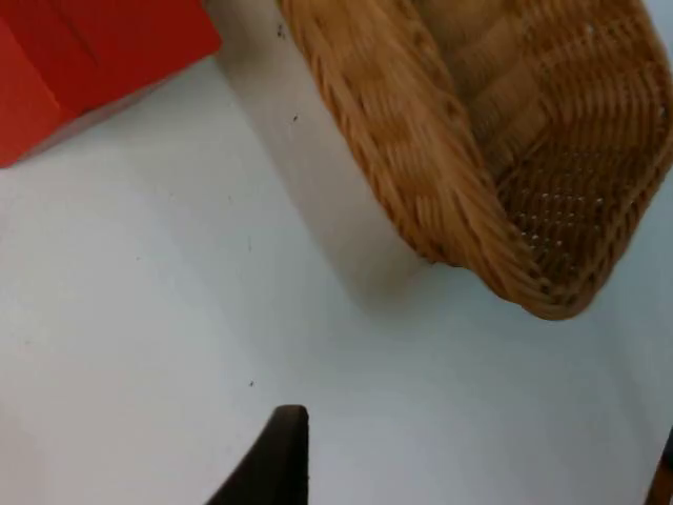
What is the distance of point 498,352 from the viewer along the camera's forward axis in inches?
12.59

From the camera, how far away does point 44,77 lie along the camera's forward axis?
0.140 m

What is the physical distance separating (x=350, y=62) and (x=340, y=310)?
0.307ft

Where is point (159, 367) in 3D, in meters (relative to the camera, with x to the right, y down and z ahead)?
(-0.056, 0.032, 0.201)

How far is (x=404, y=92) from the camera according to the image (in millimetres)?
213

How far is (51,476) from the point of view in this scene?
17.6cm

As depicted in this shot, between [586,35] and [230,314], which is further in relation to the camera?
[586,35]

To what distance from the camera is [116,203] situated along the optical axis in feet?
0.656

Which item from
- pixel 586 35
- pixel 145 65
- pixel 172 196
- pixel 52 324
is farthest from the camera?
pixel 586 35

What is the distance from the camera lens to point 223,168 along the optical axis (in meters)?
0.228

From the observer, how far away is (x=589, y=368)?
0.377 m

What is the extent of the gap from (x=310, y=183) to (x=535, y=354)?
0.540 feet

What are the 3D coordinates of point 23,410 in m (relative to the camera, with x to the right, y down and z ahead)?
(-0.084, 0.039, 0.174)

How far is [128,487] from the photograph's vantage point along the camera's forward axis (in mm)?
189

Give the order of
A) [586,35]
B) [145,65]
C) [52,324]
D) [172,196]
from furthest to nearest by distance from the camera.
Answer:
[586,35] → [172,196] → [52,324] → [145,65]

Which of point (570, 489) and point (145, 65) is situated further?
point (570, 489)

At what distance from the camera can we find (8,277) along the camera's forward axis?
6.96 inches

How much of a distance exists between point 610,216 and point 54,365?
8.77 inches

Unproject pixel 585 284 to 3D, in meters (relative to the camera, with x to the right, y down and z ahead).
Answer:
(0.093, 0.008, 0.246)

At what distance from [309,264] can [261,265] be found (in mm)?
22

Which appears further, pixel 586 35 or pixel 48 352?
pixel 586 35

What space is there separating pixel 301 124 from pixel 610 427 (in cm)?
26.5

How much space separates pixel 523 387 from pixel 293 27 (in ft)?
0.676
